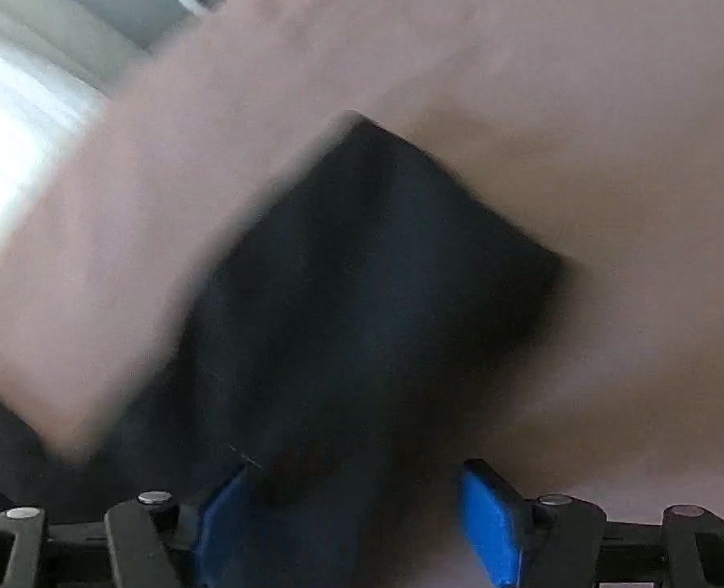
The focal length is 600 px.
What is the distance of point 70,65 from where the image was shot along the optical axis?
0.691m

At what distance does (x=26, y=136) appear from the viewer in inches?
27.96

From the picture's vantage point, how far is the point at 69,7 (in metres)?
0.743

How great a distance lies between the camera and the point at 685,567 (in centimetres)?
6.7

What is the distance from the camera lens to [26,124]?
70.1 centimetres
